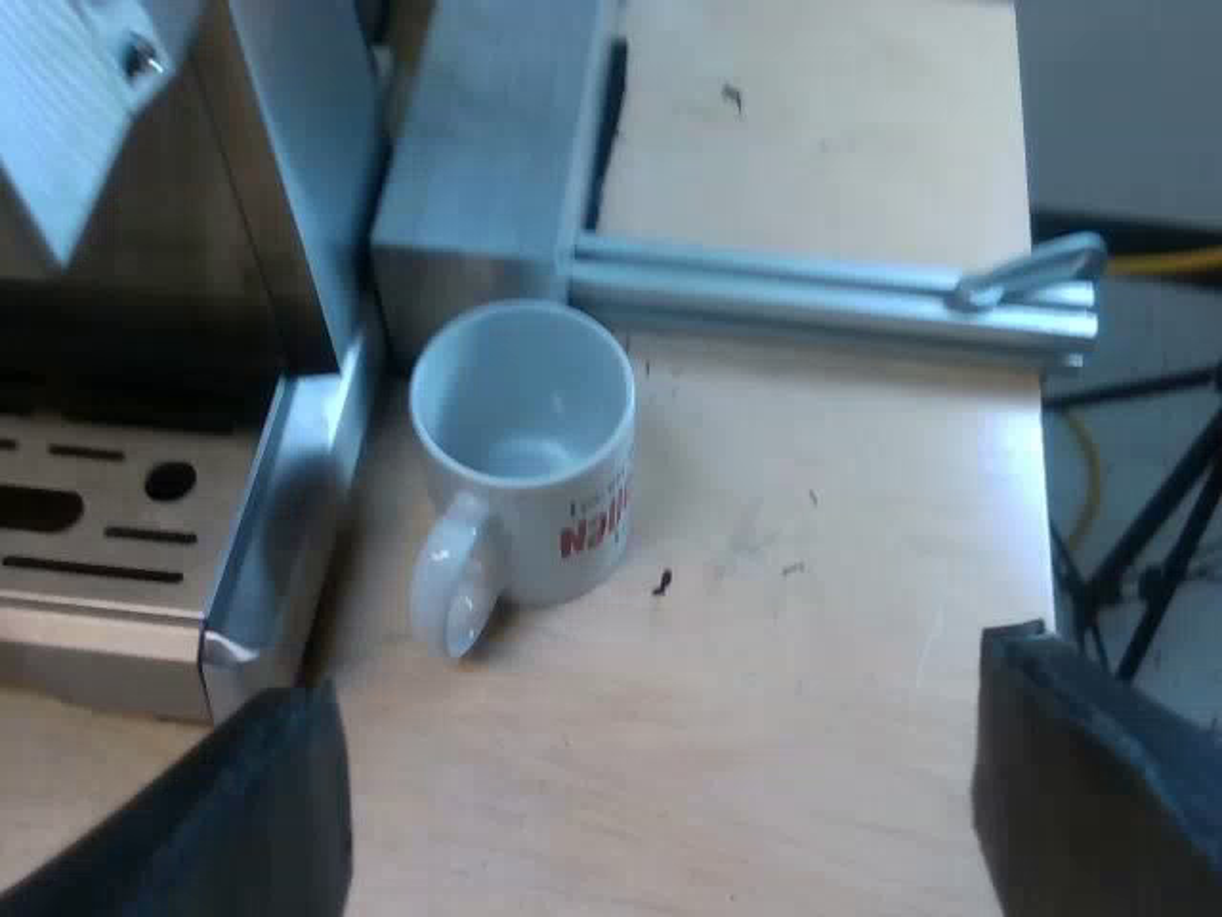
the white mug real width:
76 mm
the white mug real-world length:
121 mm
